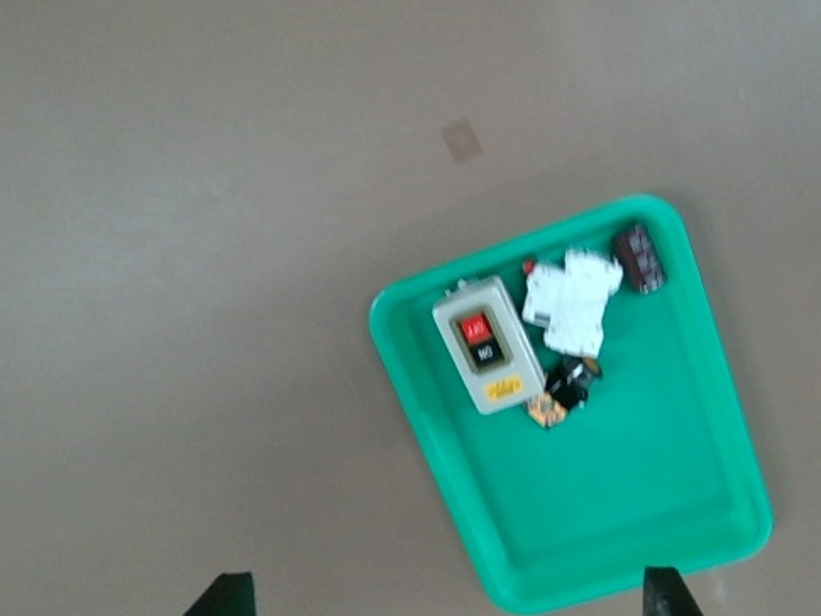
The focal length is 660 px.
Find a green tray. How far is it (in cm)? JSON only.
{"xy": [659, 505], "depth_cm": 59.0}
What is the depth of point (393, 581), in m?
0.640
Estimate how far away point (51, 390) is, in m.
0.610
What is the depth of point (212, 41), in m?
0.509
